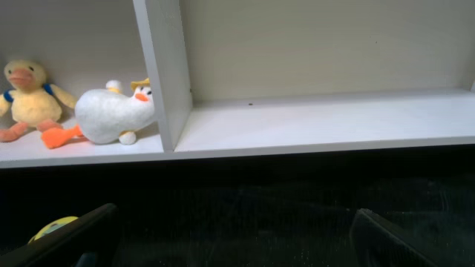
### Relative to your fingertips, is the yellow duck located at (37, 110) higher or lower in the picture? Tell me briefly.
The yellow duck located at (37, 110) is higher in the picture.

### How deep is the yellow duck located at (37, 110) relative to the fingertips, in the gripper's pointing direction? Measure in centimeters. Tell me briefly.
Estimated 27.5 centimetres.

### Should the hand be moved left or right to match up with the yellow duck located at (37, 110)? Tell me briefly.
Left, as far as I can tell.

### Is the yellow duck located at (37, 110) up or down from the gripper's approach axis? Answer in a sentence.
Move down.

